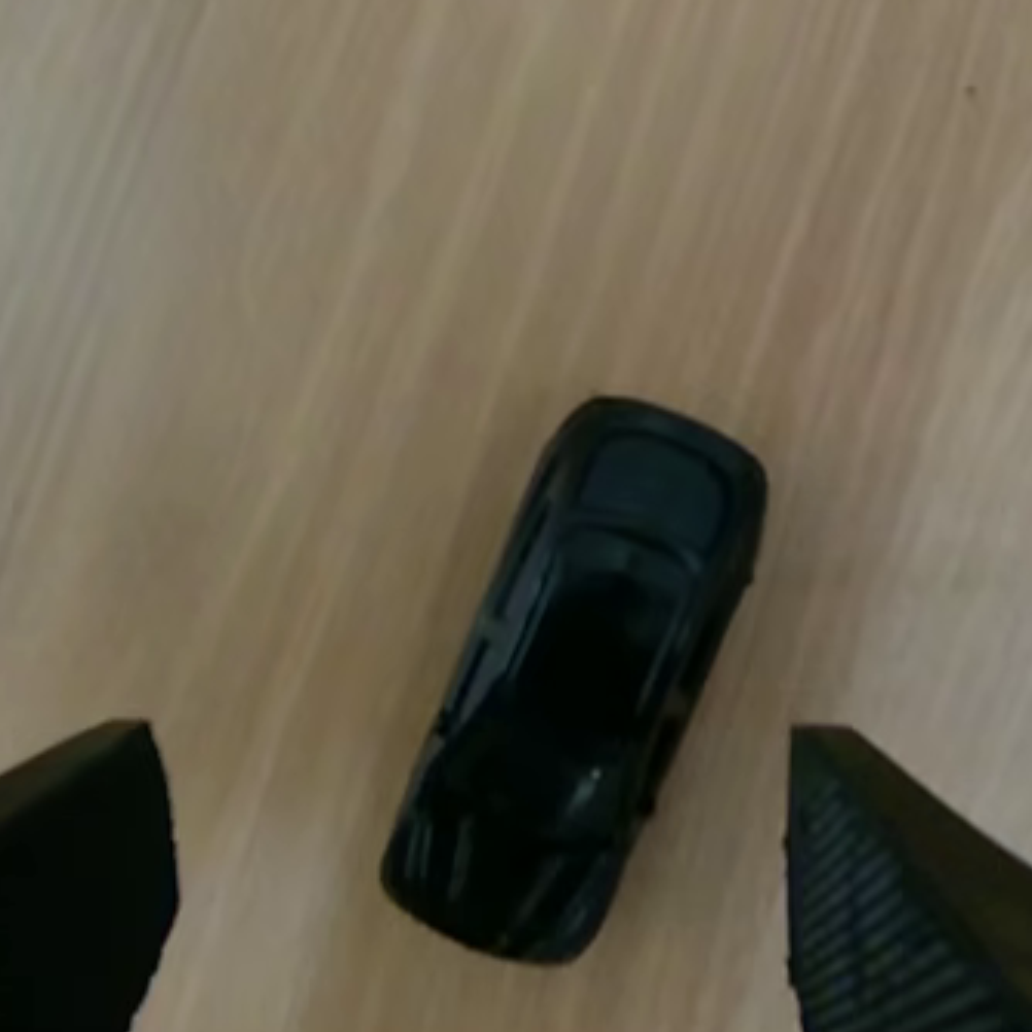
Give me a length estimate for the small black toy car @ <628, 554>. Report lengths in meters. Roughly 0.067 m.
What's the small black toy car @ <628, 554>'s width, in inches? Roughly 1.1 in.
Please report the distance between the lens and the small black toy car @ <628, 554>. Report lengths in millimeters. Roughly 137 mm.
